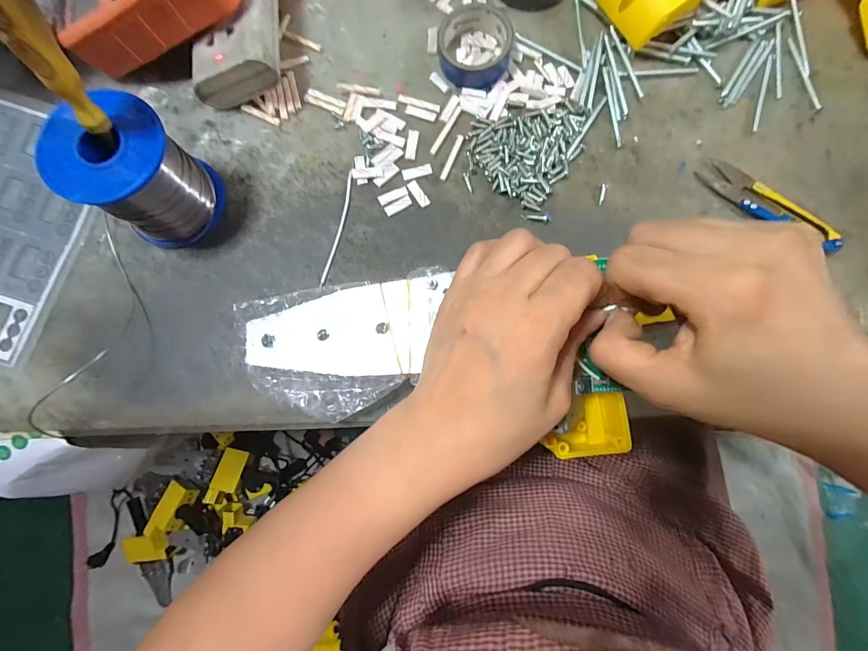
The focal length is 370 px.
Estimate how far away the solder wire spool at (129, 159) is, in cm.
22.4
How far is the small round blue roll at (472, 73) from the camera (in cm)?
26.7
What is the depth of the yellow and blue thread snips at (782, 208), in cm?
25.4
